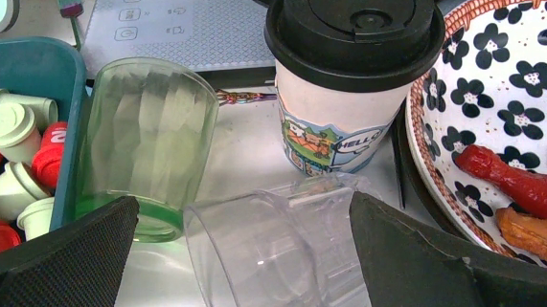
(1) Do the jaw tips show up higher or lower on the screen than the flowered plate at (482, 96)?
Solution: Lower
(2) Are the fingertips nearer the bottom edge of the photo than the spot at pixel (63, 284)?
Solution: No
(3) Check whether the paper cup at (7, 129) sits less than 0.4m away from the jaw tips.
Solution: Yes
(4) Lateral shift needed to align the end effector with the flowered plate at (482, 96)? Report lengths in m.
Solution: 0.161m to the right
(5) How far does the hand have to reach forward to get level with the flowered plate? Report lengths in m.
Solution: About 0.106m
